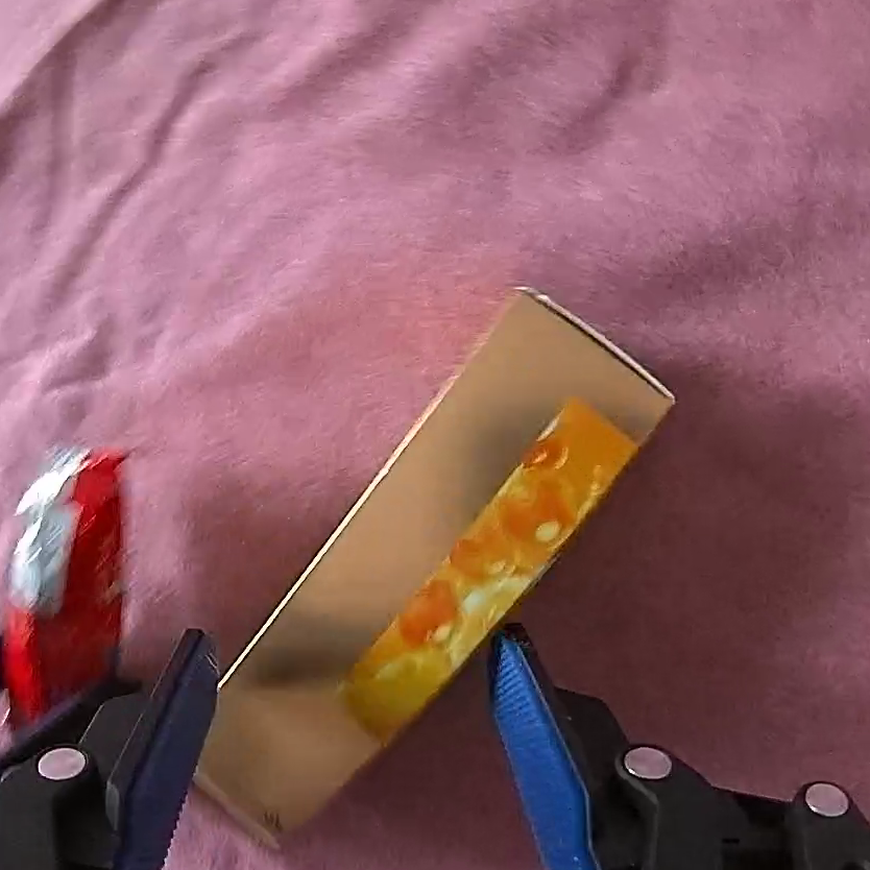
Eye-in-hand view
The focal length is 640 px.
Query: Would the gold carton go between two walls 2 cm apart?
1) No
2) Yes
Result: 1)
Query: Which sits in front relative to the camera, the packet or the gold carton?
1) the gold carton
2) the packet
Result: 1)
